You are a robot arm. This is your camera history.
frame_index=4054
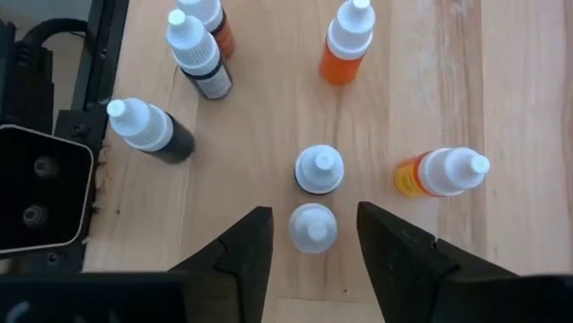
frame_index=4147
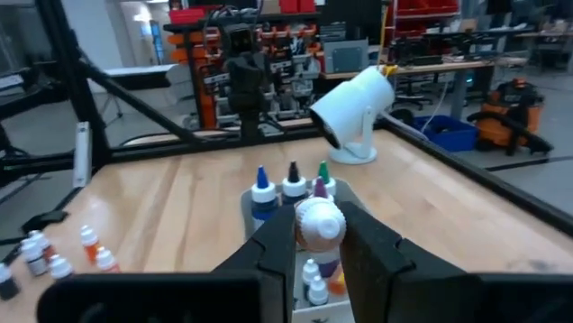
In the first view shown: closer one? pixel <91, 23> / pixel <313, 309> pixel <313, 309>
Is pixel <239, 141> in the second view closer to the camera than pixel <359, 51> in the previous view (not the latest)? no
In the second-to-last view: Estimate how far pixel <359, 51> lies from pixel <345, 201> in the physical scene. 65 mm
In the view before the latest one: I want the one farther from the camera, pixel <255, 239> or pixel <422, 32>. pixel <422, 32>
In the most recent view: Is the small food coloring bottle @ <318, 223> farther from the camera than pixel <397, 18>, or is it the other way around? pixel <397, 18>
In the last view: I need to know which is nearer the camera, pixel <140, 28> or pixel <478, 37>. pixel <478, 37>
